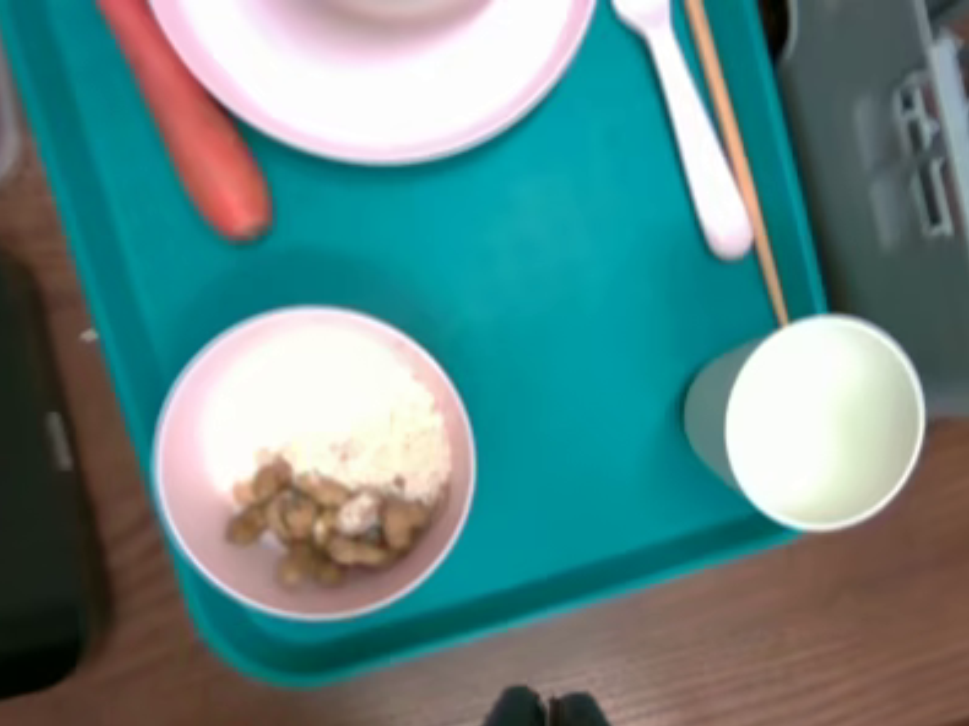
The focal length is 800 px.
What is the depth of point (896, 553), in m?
0.387
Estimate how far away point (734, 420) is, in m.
0.283
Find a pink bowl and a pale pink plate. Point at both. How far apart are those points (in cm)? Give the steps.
Pink bowl: at (190, 481), depth ≈ 31.2 cm
Pale pink plate: at (381, 94), depth ≈ 33.4 cm
Difference in the image plane ≈ 17.7 cm
Depth difference = 33.4 - 31.2 = 2.2 cm
Straight-line distance = √(difference in the image plane² + depth difference²) = √(17.7² + 2.2²) = 17.8 cm
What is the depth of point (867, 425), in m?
0.305
